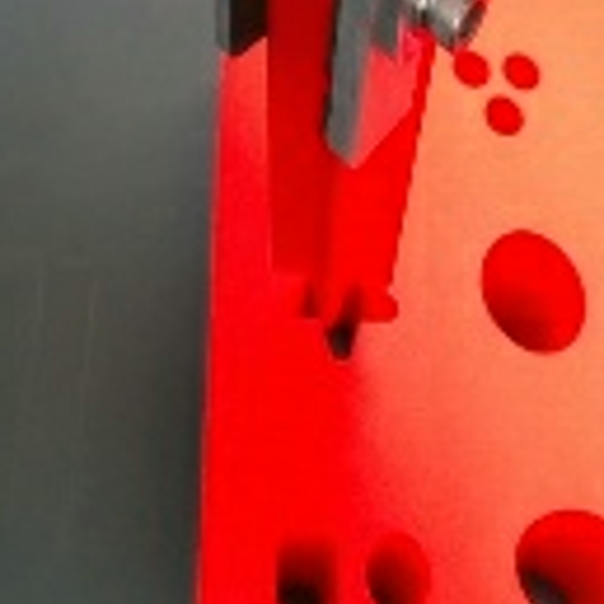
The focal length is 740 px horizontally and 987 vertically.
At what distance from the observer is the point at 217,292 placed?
23.8 centimetres

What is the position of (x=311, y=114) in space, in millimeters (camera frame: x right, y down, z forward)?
(2, -30, 156)

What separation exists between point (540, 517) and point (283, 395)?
7.9cm

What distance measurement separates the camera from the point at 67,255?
0.961 ft

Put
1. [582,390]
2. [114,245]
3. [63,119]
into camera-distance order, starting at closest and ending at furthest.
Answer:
[582,390]
[114,245]
[63,119]

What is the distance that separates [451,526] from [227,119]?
0.129 m

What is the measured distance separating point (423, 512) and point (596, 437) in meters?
0.059

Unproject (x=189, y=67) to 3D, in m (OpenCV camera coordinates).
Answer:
(-0.052, -0.082, 0.334)

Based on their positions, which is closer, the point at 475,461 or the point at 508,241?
the point at 475,461

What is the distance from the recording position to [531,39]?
0.959ft

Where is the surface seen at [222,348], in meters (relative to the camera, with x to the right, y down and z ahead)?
(-0.025, 0.011, 0.231)

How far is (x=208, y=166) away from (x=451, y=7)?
21.2 centimetres

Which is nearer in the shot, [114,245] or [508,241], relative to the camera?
[508,241]

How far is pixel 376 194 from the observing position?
0.572 ft

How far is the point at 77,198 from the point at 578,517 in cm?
20.8

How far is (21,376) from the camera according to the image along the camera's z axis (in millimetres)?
272

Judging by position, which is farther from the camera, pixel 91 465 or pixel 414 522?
pixel 91 465

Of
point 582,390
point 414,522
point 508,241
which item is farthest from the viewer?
point 508,241

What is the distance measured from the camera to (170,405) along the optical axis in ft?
0.900

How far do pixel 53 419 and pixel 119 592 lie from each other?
2.12 inches

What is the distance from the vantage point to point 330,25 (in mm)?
140

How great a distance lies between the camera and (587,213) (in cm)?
26.4

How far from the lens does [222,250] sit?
0.243m
